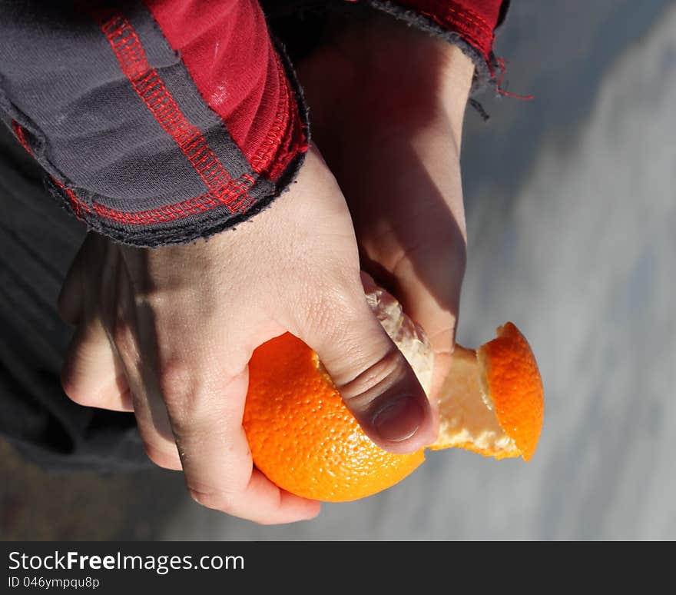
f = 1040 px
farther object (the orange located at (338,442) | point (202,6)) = the orange located at (338,442)
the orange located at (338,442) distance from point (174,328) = 3.1 inches
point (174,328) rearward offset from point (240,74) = 2.1 inches
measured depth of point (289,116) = 13.8 inches
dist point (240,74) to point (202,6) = 1.1 inches
